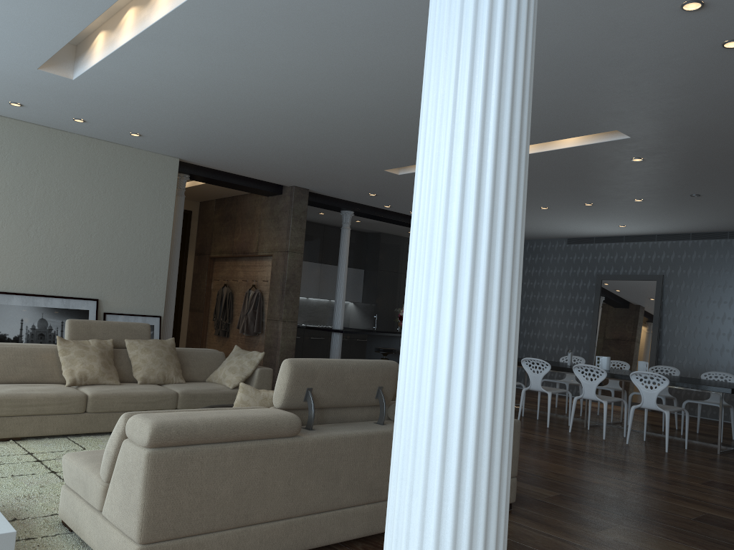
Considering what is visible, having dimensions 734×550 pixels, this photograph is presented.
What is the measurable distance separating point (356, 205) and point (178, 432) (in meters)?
8.05

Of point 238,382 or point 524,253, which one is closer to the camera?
point 238,382

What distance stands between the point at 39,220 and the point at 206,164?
2.16 metres

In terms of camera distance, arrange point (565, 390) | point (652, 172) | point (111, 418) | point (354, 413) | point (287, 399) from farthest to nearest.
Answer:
point (565, 390)
point (652, 172)
point (111, 418)
point (354, 413)
point (287, 399)

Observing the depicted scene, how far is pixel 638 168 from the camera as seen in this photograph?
6810 mm

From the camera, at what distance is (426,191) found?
0.93 meters

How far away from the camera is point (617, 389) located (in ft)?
29.5

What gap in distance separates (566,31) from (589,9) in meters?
0.28

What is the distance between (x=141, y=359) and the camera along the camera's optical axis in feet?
19.6

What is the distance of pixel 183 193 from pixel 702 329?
8314 millimetres

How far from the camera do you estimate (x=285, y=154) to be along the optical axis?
7.42 m

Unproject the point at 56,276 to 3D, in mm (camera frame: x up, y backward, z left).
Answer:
(-20, -7110, 3476)

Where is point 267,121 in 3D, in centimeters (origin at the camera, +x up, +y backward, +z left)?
(149, -618, 97)

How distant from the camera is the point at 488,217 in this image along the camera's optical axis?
883 millimetres

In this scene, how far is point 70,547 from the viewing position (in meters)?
2.92

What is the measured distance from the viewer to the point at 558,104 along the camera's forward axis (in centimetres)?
508

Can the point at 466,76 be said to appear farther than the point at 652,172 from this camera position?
No

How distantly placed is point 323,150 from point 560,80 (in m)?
3.15

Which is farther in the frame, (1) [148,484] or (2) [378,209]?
(2) [378,209]

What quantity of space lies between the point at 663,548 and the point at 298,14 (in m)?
3.82

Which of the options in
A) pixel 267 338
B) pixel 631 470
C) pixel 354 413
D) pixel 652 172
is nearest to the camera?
pixel 354 413

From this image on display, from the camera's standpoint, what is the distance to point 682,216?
924 centimetres

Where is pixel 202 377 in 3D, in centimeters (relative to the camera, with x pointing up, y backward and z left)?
(-104, -646, 167)
